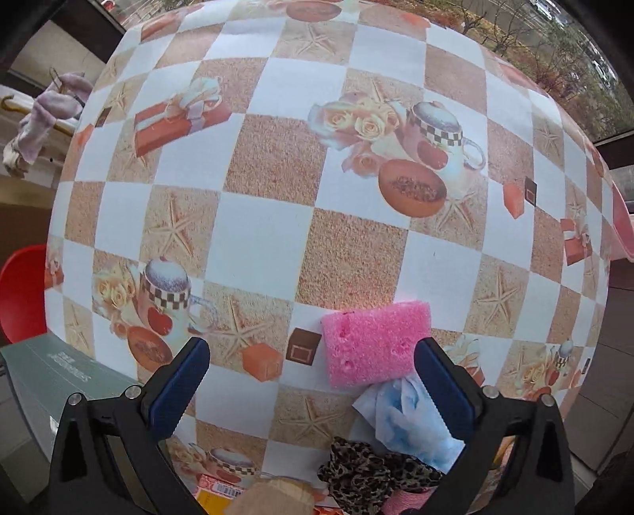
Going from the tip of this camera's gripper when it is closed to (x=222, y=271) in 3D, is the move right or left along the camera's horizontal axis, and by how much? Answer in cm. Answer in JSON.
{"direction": "left", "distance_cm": 6.1}

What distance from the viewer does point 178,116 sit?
151mm

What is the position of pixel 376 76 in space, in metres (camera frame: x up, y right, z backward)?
(0.157, 0.053, -0.145)

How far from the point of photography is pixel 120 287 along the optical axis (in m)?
0.164

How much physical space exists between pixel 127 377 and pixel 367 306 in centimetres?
23.1

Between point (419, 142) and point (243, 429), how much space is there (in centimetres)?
27.0

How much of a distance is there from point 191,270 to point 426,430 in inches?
7.75

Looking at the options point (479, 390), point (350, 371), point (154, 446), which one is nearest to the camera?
point (154, 446)

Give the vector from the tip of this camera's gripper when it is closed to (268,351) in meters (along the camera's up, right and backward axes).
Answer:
(-0.022, -0.030, -0.033)

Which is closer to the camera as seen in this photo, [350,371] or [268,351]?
[350,371]

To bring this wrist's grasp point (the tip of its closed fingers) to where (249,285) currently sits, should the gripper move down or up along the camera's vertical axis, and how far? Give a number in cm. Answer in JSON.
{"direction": "up", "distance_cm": 2.5}

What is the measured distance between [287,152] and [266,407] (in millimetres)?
190

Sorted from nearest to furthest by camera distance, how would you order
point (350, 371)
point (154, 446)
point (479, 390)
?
1. point (154, 446)
2. point (479, 390)
3. point (350, 371)

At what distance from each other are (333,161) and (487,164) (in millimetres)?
132

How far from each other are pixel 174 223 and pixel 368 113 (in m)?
0.166

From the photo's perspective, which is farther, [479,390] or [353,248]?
[353,248]

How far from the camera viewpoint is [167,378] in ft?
0.237

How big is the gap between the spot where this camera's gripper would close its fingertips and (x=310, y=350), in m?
0.039

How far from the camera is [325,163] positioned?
154mm

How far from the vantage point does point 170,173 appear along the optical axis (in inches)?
6.14

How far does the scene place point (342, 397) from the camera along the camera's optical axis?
0.165 m

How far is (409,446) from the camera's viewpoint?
0.415 feet

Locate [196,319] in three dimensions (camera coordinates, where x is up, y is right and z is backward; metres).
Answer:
(-0.037, -0.085, -0.164)

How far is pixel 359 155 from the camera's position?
0.153 m

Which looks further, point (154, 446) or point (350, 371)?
point (350, 371)

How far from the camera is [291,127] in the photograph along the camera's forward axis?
152mm

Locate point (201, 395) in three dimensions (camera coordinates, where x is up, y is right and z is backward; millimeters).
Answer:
(-104, -90, -168)
